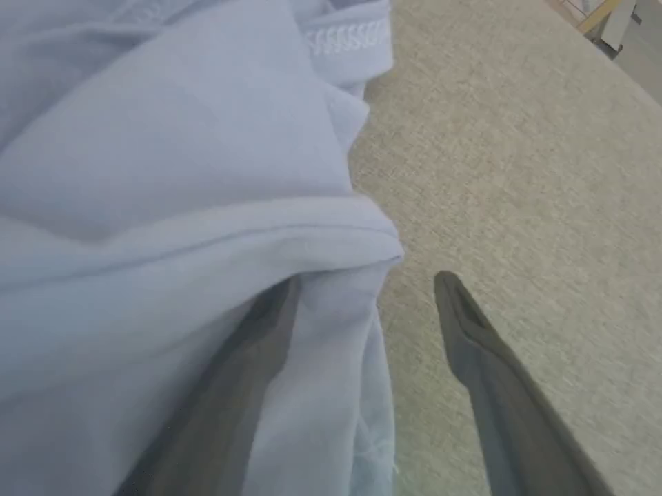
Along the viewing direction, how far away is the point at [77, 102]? 92mm
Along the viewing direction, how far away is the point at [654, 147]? 158mm
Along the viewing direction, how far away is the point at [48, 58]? 99mm
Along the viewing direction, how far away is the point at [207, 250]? 93mm
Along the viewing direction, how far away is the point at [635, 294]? 138mm
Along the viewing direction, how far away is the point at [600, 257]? 137mm
